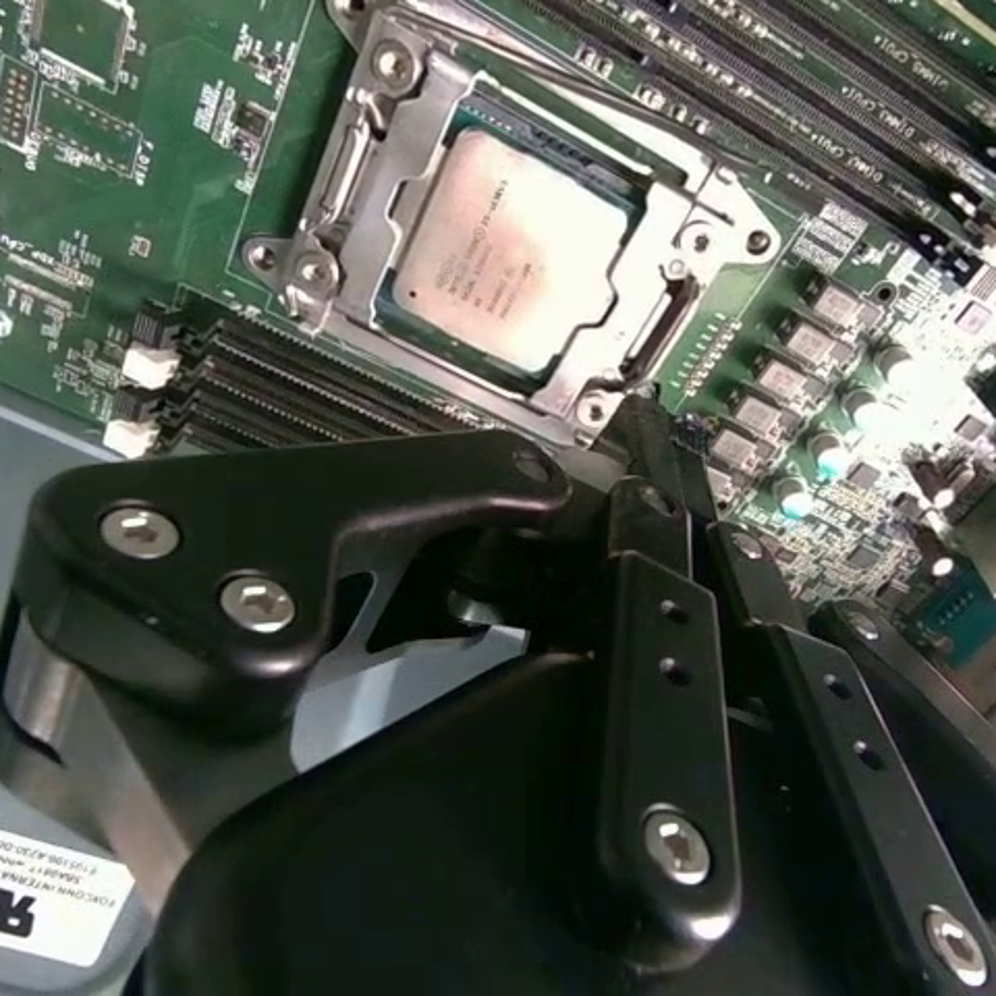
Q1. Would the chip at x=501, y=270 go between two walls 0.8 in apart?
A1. Nope

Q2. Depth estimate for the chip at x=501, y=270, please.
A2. About 17.6 cm

